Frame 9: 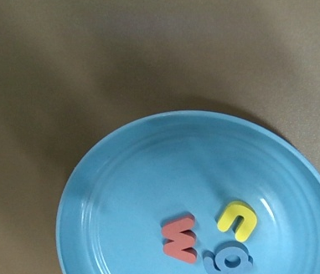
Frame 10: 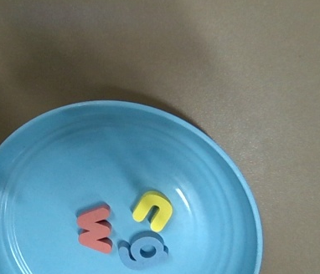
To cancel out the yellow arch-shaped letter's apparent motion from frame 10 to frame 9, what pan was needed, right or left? Right.
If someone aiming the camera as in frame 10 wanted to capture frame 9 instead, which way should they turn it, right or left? Left.
